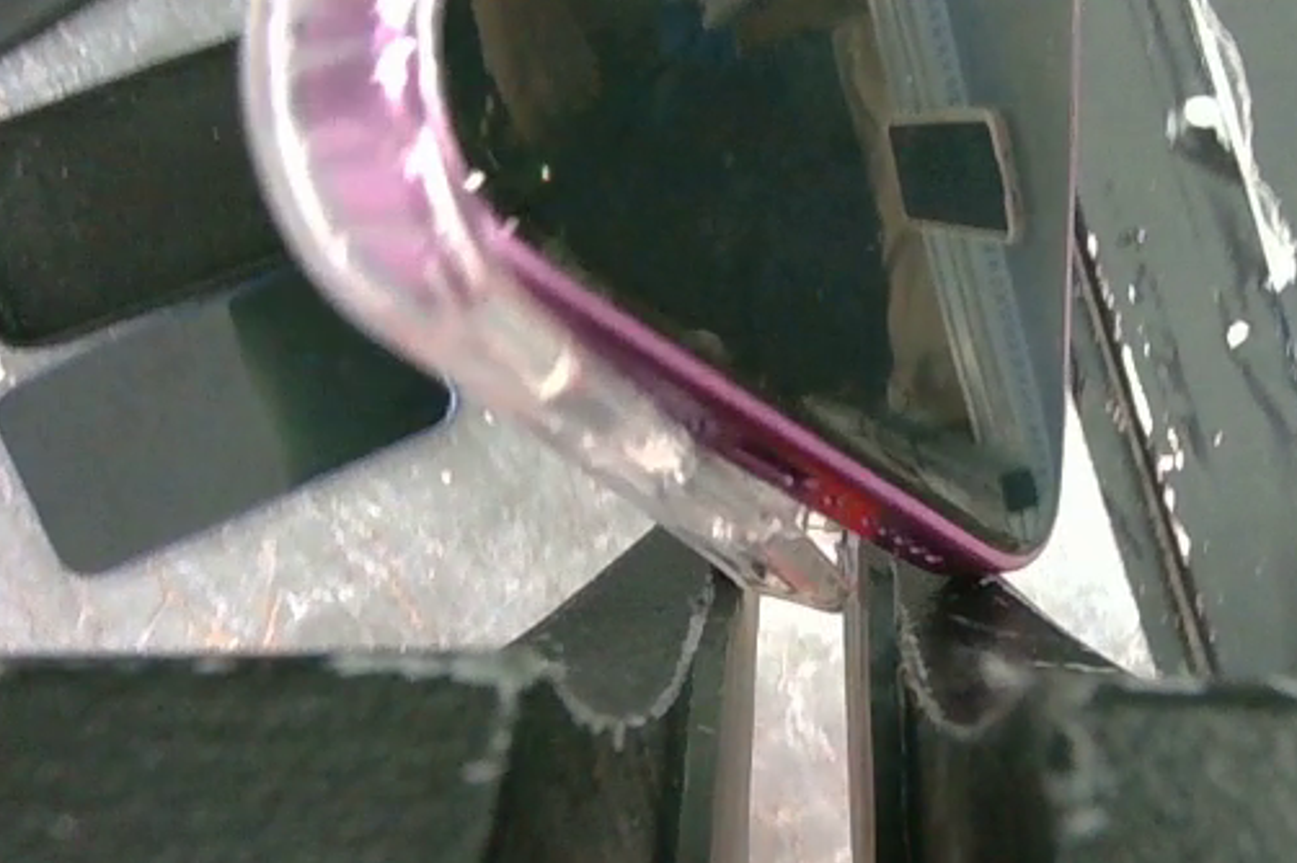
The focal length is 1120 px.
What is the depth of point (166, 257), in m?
0.377
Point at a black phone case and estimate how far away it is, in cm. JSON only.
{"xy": [102, 202], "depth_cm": 37.5}
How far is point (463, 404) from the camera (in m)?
0.389
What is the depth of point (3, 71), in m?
0.375
